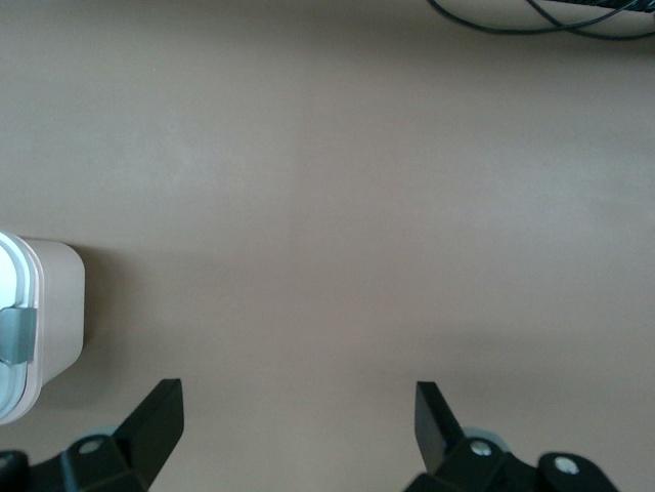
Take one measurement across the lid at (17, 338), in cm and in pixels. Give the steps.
Actual span: about 19.3 cm
Edges: (17, 238), (17, 402)
Span in pixels = 402 - 238 = 164 px
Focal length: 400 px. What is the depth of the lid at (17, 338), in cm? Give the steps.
Depth = focal length * actual span / span in pixels = 400 * 19.3 / 164 = 47.1 cm
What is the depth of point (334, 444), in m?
0.629
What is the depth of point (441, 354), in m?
0.623
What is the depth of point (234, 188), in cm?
60.1
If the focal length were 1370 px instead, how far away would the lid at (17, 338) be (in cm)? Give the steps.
Depth = focal length * actual span / span in pixels = 1370 * 19.3 / 164 = 161.2 cm
